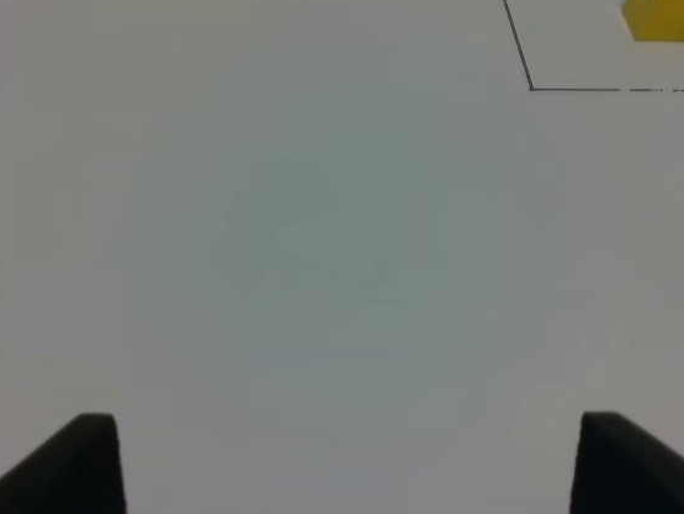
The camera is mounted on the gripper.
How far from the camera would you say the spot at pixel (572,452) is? 35.2 centimeters
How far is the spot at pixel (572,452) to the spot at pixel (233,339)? 17.1 centimeters
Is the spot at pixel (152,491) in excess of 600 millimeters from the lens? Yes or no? No
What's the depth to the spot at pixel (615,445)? 11.2 centimeters
